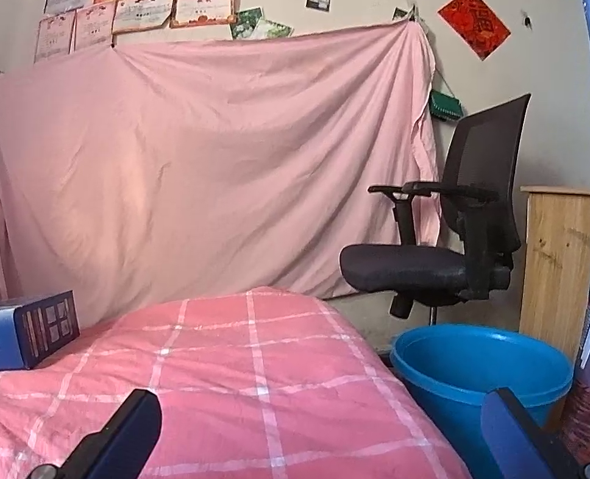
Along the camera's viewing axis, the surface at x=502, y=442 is 8.1 cm out.
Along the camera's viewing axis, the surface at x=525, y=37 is 152.7 cm out.
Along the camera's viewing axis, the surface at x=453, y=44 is 148.8 cm out.
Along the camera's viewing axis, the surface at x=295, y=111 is 140.7 cm out.
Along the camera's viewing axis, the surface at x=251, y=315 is 53.5 cm out.
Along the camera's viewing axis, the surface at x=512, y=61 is 153.0 cm out.
